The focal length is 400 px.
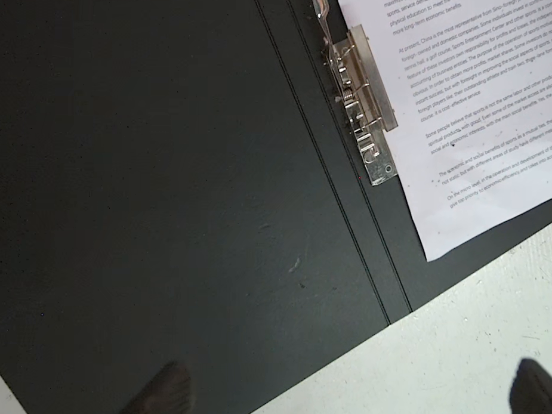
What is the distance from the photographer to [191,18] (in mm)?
256

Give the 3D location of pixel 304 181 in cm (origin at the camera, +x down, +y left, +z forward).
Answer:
(-1.8, -2.2, 28.7)

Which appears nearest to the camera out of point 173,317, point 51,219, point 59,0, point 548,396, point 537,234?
point 548,396

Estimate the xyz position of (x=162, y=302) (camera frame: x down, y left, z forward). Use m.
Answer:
(0.058, 0.072, 0.293)

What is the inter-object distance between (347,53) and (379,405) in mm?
262

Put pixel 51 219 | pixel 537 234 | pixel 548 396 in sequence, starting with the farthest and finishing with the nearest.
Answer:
1. pixel 537 234
2. pixel 51 219
3. pixel 548 396

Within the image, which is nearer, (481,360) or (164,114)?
(164,114)

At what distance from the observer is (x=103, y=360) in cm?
29.7

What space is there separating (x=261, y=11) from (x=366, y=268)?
0.190 m

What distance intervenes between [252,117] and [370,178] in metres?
0.094

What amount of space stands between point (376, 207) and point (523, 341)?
19.1 centimetres

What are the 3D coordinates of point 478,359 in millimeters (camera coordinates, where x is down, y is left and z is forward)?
(125, -179, 340)

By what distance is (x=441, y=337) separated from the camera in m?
0.330

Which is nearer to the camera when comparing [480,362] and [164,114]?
[164,114]

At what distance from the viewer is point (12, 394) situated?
29.4cm

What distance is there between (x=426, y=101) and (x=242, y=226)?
0.161 m

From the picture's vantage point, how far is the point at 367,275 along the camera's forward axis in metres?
0.309

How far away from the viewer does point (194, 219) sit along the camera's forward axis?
0.284m

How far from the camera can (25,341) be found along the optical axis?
11.33 inches

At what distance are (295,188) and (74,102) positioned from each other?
0.474 ft

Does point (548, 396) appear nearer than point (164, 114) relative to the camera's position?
Yes

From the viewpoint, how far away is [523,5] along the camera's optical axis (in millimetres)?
278

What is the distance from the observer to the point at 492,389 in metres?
0.349
